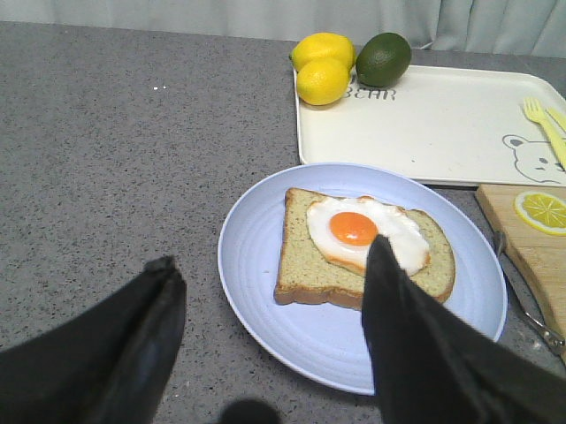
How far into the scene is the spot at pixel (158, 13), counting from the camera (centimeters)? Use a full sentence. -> The camera is separated from the spot at pixel (158, 13) by 68 centimeters.
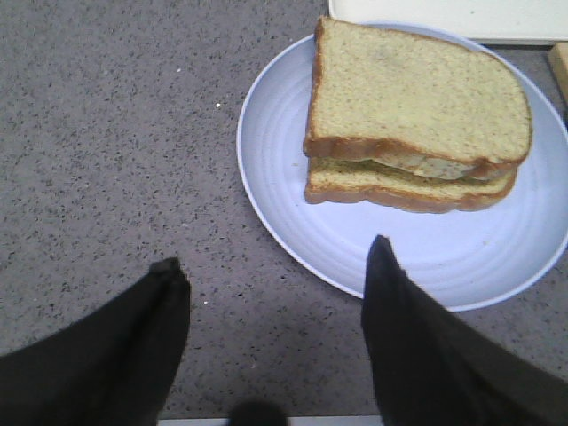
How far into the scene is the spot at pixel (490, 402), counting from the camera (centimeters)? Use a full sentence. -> The camera is separated from the spot at pixel (490, 402) by 7 centimeters.
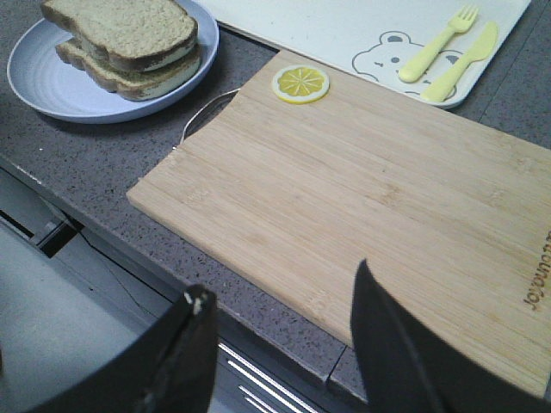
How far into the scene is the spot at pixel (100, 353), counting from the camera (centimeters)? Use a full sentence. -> The camera is separated from the spot at pixel (100, 353) by 113 centimeters.
